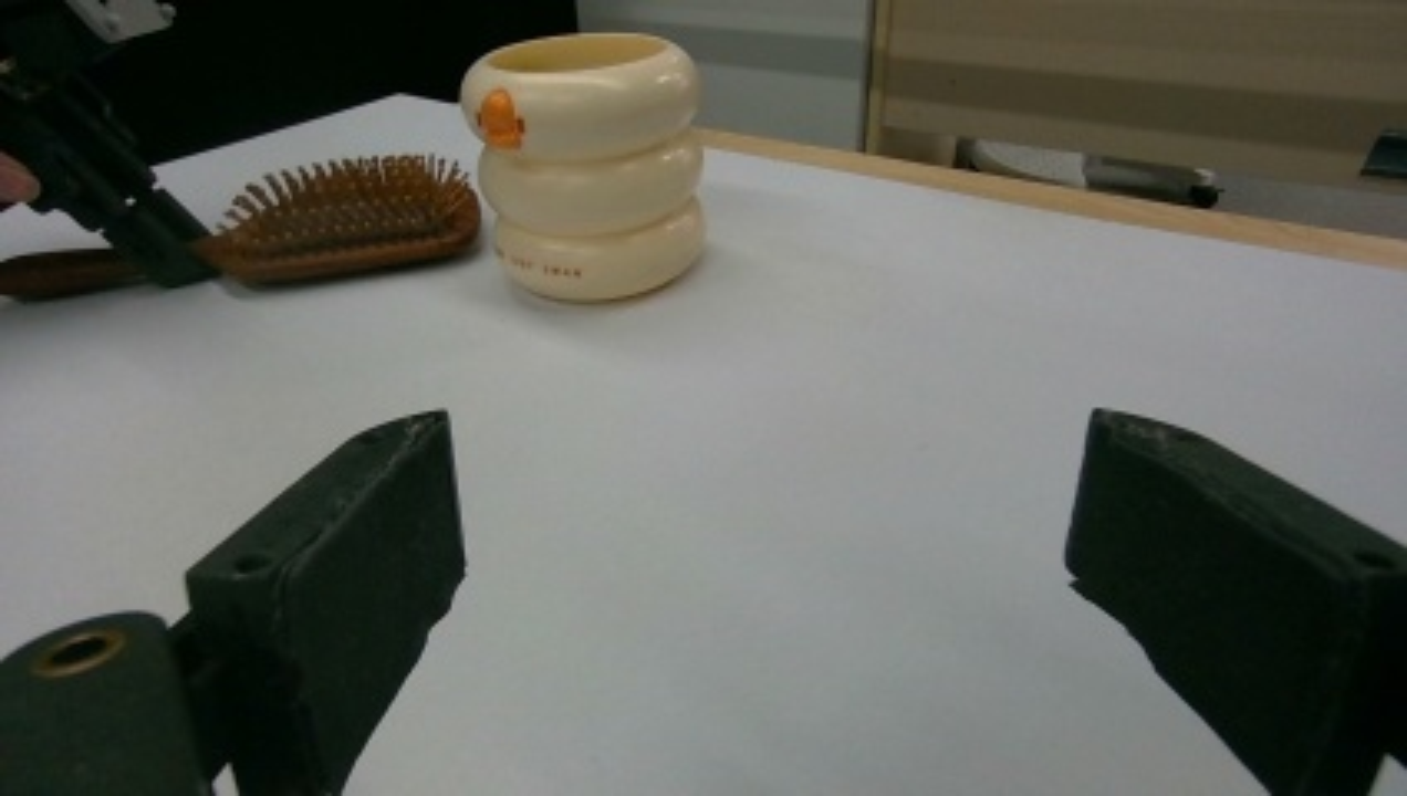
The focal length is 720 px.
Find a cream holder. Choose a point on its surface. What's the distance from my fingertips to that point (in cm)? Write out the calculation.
Where the fingertips would meet: at (758, 452), depth ~ 11.2 cm
Cream holder: at (579, 104), depth ~ 27.6 cm
Ahead = object depth - fingertip depth = 27.6 - 11.2 = 16.4 cm
Right of the fingertips ~ -5.6 cm
Down from the fingertips ~ -12.2 cm
Total distance = sqrt(ahead**2 + right**2 + down**2) = sqrt(16.4**2 + (-5.6)**2 + (-12.2)**2) = 21.2 cm
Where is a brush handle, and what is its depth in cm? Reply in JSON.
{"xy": [74, 273], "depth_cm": 36.0}
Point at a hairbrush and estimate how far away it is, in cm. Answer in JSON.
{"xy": [343, 217], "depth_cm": 36.4}
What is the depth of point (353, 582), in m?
0.069
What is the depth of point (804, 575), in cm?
20.3
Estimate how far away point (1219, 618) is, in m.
0.076
